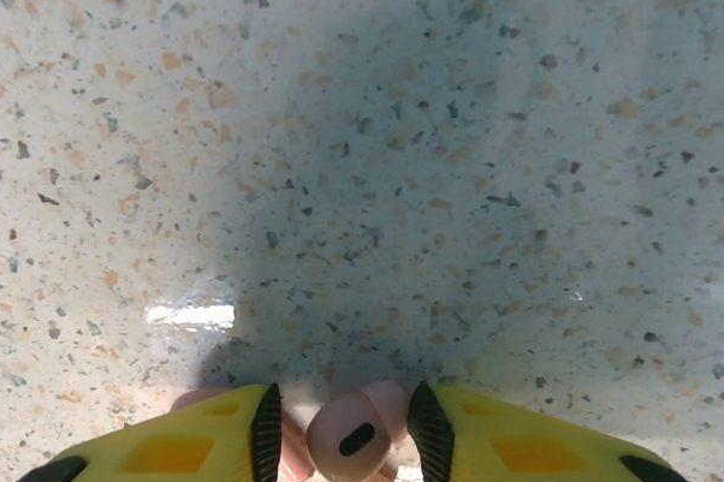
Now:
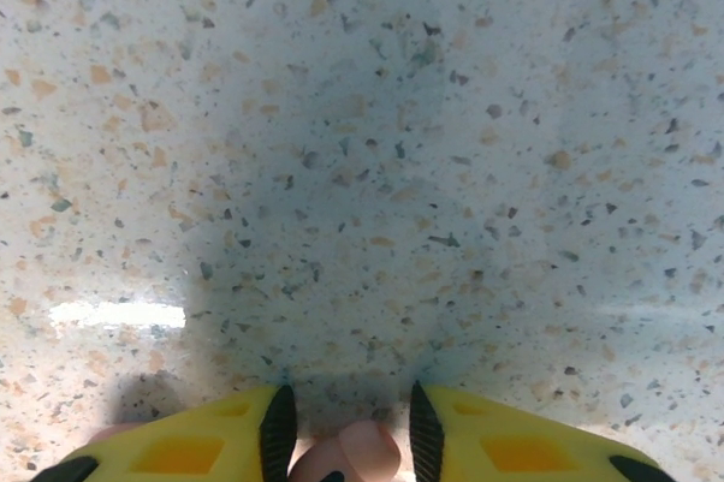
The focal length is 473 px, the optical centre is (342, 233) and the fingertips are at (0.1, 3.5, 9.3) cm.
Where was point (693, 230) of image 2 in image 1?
out of view
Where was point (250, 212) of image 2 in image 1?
[310, 180]
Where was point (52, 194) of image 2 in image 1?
[135, 173]
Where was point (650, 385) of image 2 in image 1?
out of view
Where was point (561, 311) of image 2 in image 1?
[635, 272]
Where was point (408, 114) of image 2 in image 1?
[459, 73]
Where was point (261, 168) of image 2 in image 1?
[318, 137]
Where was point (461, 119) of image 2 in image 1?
[514, 73]
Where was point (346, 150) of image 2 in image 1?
[399, 114]
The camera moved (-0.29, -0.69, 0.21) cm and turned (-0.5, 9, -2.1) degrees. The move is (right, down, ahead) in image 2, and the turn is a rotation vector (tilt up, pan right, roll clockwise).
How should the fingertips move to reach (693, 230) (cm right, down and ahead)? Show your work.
In image 1: out of view, so can't triangulate
Depth by eye ≈ 8.1 cm
Right of the camera = (x - centre x) × depth / focal length = (693 - 342) × 8.1 / 473 = 6.0 cm
Down from the camera = (y - centre y) × depth / focal length = (230 - 233) × 8.1 / 473 = -0.1 cm
Offset = (right, down, depth) - fingertips = (6.0, -0.1, 8.1) - (0.1, 3.5, 9.3) = (5.9, -3.6, -1.2) cm
Between the fingers? no
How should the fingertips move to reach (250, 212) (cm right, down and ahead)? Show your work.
In image 1: (310, 180)
Lens distortion: small
Without the rotation = (310, 180) rotated by (0.5, -9, 2.1) degrees = (236, 172)
Parallax in y = 172 - 212 = -40 px
Pixels from centre = 172 - 233 = -61 px
Depth = (focal length × move down - pixels from centre × move ahead) / parallax = (473 × (-0.69) - (-61) × 0.21) / (-40) = (-326.37 - (-12.81)) / (-40) = -313.56 / (-40) = 7.8 cm
Right of the camera = (x - centre x) × depth / focal length = (250 - 342) × 7.8 / 473 = -1.5 cm
Down from the camera = (y - centre y) × depth / focal length = (212 - 233) × 7.8 / 473 = -0.3 cm
Offset = (right, down, depth) - fingertips = (-1.5, -0.3, 7.8) - (0.1, 3.5, 9.3) = (-1.6, -3.8, -1.5) cm
Between the fingers? no
